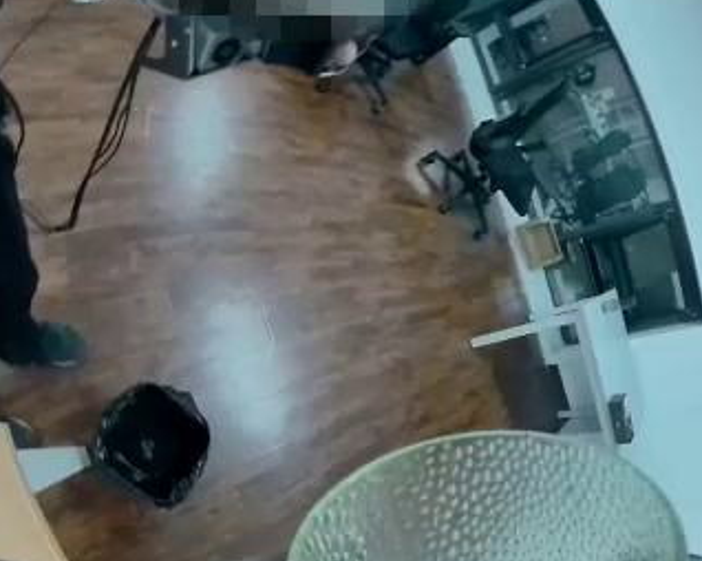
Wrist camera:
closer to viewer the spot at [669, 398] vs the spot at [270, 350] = the spot at [270, 350]
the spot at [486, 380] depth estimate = 159 cm
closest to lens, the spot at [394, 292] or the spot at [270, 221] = the spot at [270, 221]
